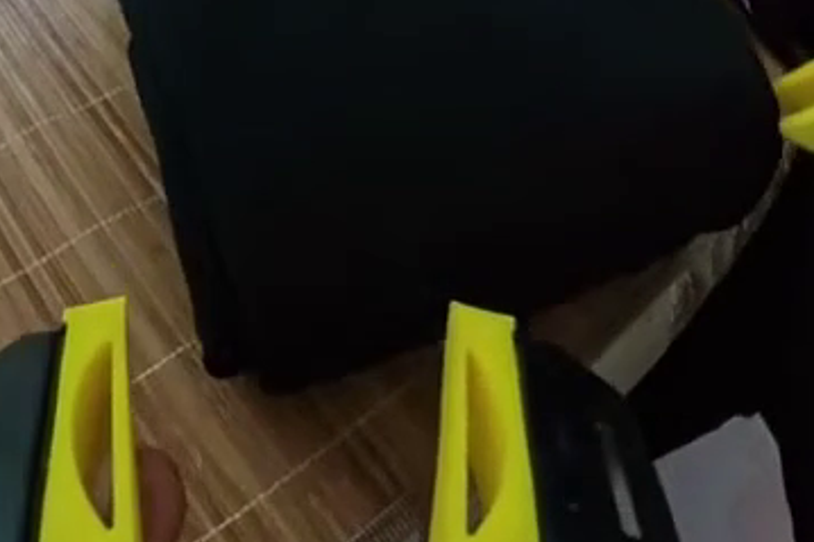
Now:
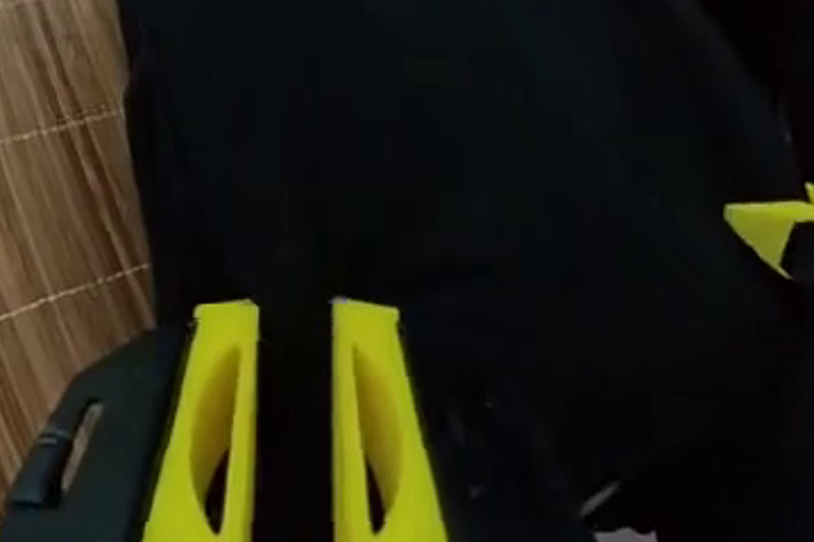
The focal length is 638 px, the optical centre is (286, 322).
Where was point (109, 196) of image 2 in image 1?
[135, 142]
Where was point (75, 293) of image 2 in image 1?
[123, 216]
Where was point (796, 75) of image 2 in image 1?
out of view
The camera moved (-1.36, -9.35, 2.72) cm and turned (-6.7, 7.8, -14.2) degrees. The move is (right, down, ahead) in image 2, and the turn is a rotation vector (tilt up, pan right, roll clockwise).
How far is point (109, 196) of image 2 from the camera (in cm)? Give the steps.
Same point in image 1: (135, 142)
Lens distortion: small
With the camera's turn undone = (135, 142) rotated by (6.7, -7.8, 14.2) degrees = (95, 4)
Shift in y = 4 - 196 = -192 px
Pixels from centre = 4 - 322 = -318 px
Depth = (focal length * move down - pixels from centre * move ahead) / shift = (638 * (-9.35) - (-318) * 2.72) / (-192) = (-5965.3 - (-864.96)) / (-192) = -5100.34 / (-192) = 26.6 cm
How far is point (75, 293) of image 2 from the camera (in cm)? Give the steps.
Same point in image 1: (123, 216)
Lens distortion: small
With the camera's turn undone = (123, 216) rotated by (6.7, -7.8, 14.2) degrees = (64, 80)
Shift in y = 80 - 293 = -213 px
Pixels from centre = 80 - 322 = -242 px
Depth = (focal length * move down - pixels from centre * move ahead) / shift = (638 * (-9.35) - (-242) * 2.72) / (-213) = (-5965.3 - (-658.24)) / (-213) = -5307.06 / (-213) = 24.9 cm
